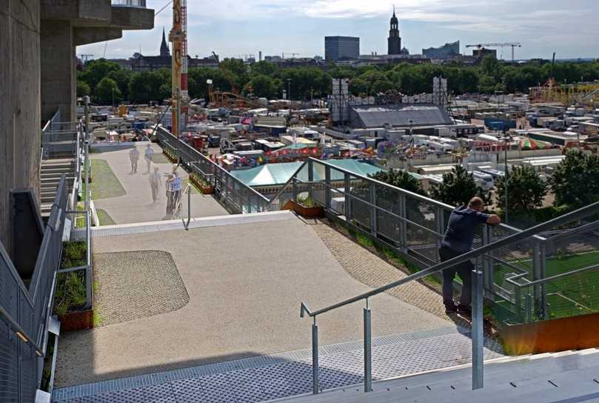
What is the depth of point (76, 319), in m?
6.773
